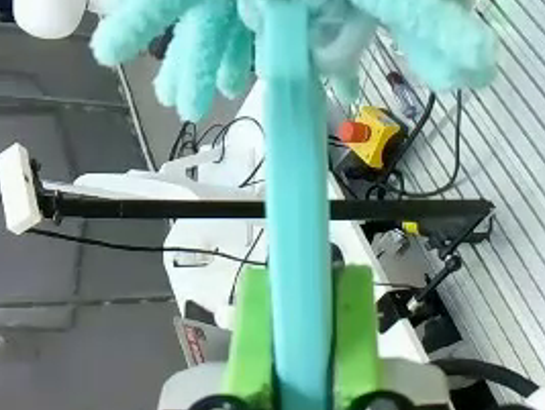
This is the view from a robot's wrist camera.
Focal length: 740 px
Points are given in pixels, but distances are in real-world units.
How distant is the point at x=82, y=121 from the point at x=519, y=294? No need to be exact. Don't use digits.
three hundred sixty-four centimetres
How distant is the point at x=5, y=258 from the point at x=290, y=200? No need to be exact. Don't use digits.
three hundred ninety-five centimetres
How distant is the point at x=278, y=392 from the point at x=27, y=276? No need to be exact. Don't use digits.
three hundred ninety-two centimetres
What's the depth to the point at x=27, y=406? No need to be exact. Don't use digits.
three hundred fifty-three centimetres
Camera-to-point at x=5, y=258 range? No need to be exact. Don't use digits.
three hundred seventy-eight centimetres
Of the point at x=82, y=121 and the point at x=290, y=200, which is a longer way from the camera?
the point at x=82, y=121
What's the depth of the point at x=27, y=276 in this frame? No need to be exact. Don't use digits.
three hundred eighty centimetres
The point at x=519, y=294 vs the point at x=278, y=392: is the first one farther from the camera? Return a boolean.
true
